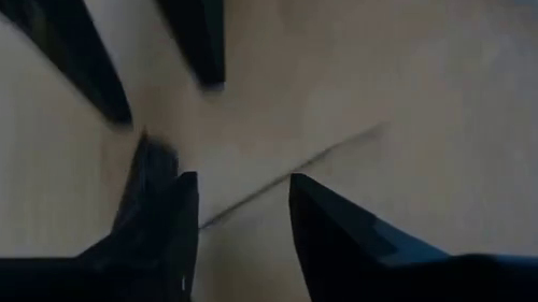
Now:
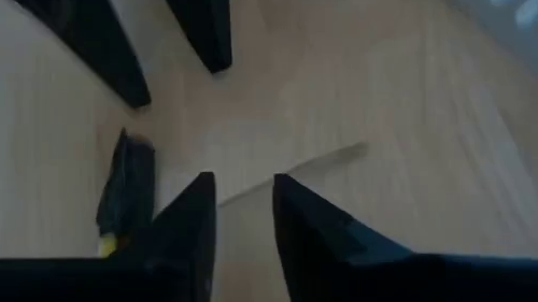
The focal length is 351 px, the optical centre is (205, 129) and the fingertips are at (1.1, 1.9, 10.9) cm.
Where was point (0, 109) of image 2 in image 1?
[1, 122]
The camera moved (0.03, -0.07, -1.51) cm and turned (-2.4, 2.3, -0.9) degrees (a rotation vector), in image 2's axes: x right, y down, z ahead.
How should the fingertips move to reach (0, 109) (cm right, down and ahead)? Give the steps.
Same point in image 1: (1, 122)
Lens distortion: small
Corrected for the turn = (1, 122) rotated by (2.4, -2.3, 0.9) degrees = (-18, 104)
Shift in x = -18 − 0 = -18 px
Pixels from centre = -18 − 205 = -223 px
Depth = (focal length × move right − pixels from centre × move ahead) / shift = (351 × 0.03 − (-223) × (-1.51)) / (-18) = (10.53 − 336.73) / (-18) = -326.2 / (-18) = 18.1 cm
Right of the camera = (x − centre x) × depth / focal length = (0 − 205) × 18.1 / 351 = -10.6 cm
Down from the camera = (y − centre y) × depth / focal length = (109 − 129) × 18.1 / 351 = -1.0 cm
From the fingertips = (right, down, depth) − fingertips = (-10.6, -1.0, 18.1) − (1.1, 1.9, 10.9) = (-11.7, -2.9, 7.2) cm
Between the fingers? no
